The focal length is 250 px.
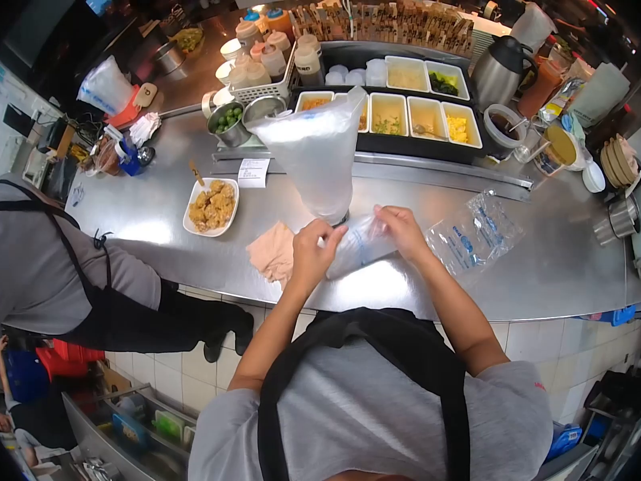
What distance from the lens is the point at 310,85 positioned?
0.548 meters

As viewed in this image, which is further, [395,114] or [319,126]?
[395,114]

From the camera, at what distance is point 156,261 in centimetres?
60.1

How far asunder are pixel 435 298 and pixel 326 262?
0.651 feet

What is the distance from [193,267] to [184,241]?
0.269 ft

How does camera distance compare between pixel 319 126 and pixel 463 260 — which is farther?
pixel 463 260

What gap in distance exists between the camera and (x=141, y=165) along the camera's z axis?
704 mm

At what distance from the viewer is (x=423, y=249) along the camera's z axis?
385 millimetres

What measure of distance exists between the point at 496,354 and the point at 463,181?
0.410 m

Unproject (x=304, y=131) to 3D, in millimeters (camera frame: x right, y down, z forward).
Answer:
(-18, -122, 257)

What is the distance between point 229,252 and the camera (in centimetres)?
57.1

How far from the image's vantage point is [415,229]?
387mm

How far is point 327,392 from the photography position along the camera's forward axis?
22.9 cm

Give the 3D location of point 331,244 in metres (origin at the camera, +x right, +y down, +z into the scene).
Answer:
(0.017, 0.006, 0.381)

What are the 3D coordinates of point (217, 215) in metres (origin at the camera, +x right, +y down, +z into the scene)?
(-0.255, -0.061, 0.568)

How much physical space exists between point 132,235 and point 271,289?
533 mm

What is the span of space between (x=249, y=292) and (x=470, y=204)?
0.564 meters

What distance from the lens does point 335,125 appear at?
0.853ft

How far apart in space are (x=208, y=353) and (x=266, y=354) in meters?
1.259

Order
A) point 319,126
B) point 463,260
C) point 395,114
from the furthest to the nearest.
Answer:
point 395,114
point 463,260
point 319,126

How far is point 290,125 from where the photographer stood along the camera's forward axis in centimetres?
25.4

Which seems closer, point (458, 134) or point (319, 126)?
point (319, 126)

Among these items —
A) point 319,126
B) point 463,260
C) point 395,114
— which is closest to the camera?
point 319,126
